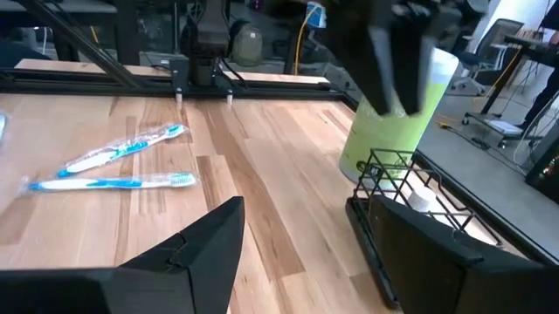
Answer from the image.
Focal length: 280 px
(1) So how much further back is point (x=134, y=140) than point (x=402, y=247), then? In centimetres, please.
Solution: 34.0 centimetres
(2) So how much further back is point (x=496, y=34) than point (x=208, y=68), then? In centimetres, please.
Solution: 325.5 centimetres
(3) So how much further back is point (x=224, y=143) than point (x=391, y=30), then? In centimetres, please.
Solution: 26.6 centimetres
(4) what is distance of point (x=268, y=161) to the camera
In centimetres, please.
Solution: 46.7 centimetres
